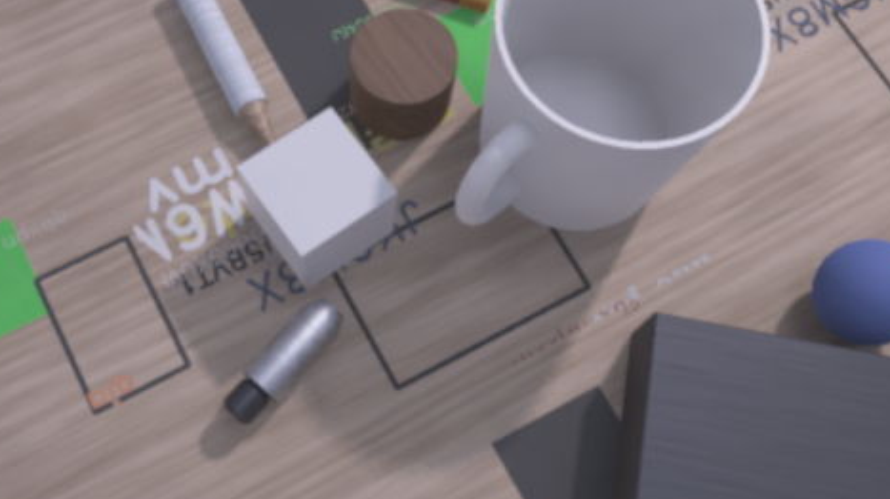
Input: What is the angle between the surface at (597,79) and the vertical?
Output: 90°
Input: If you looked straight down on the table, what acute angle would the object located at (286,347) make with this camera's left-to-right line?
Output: 50°
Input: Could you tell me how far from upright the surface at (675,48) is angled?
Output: 4°
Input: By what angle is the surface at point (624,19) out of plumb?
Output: 4°
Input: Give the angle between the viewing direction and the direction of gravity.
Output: 19°
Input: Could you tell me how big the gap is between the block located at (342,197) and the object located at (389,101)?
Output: 1.8cm
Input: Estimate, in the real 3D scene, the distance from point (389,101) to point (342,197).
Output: 4.7cm
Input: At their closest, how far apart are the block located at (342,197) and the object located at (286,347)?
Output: 0.8cm
